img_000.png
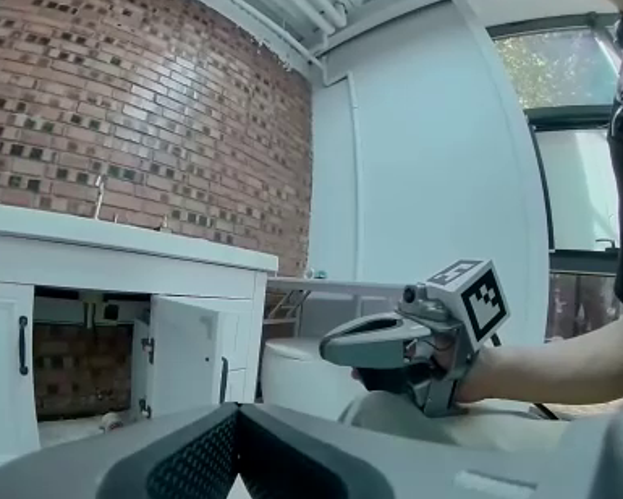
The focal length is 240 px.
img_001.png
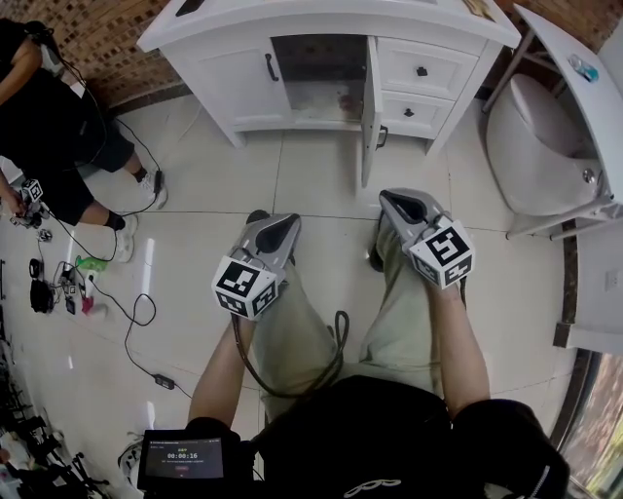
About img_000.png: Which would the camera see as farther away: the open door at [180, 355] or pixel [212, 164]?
pixel [212, 164]

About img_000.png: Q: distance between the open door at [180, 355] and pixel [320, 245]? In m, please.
1.43

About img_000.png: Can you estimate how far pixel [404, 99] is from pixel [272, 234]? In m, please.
1.25

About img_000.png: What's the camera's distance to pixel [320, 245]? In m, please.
1.75

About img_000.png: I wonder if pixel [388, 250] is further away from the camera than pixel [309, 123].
no

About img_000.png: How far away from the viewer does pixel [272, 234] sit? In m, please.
1.52

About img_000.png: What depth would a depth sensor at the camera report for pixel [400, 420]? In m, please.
0.24

